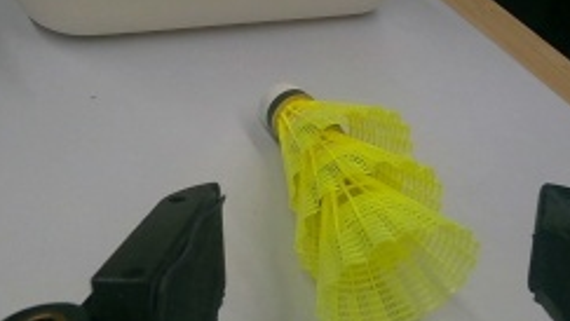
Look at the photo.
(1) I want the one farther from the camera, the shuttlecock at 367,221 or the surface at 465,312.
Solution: The surface at 465,312.
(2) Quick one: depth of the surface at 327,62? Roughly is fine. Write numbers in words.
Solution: Thirty-three centimetres.
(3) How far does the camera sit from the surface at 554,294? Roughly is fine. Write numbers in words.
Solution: Nine centimetres.
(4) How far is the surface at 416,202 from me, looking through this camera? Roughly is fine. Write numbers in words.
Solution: Nineteen centimetres.
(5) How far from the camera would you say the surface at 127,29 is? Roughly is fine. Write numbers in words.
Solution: Thirty centimetres.
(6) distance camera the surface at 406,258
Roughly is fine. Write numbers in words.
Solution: Twenty-one centimetres.
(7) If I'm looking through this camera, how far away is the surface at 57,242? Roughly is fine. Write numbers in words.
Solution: Twenty-one centimetres.
